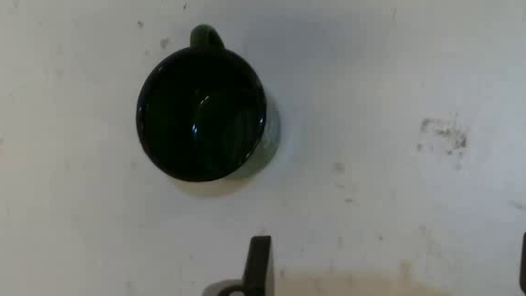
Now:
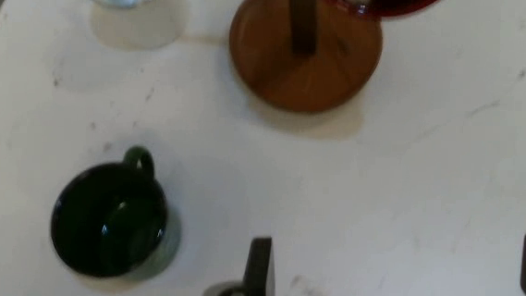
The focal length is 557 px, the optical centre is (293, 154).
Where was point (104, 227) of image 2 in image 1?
[194, 127]
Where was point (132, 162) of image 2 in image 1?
[202, 41]
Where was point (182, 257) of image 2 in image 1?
[288, 136]
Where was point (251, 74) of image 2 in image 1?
out of view
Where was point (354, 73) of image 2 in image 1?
out of view
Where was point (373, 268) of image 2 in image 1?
[514, 85]
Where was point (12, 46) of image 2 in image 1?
out of view
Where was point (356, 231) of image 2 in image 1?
[482, 48]
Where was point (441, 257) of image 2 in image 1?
out of view
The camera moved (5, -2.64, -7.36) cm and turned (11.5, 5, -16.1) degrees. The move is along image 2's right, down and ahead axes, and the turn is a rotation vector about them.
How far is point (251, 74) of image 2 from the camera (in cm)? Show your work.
Match in image 1: out of view, so can't triangulate
Depth by eye ≈ 54.0 cm
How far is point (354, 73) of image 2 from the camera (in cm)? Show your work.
Match in image 1: out of view, so can't triangulate
Depth by eye ≈ 53.4 cm
